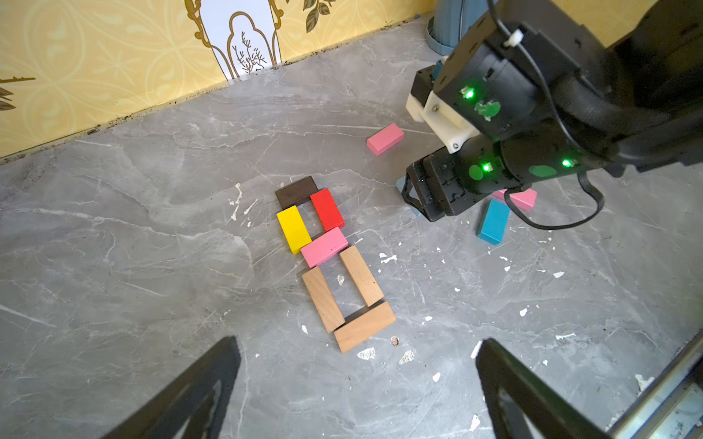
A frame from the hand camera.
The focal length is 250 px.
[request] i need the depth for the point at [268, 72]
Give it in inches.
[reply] Estimated at 19.7 inches.
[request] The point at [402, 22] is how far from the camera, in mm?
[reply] Close to 593 millimeters.
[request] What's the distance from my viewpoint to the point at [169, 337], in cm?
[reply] Around 29.8 centimeters.
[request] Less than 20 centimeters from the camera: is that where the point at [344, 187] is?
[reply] No
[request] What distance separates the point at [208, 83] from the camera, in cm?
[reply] The point at [208, 83] sits about 49.4 centimeters away.
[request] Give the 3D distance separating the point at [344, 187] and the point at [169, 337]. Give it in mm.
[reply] About 290 millimeters.
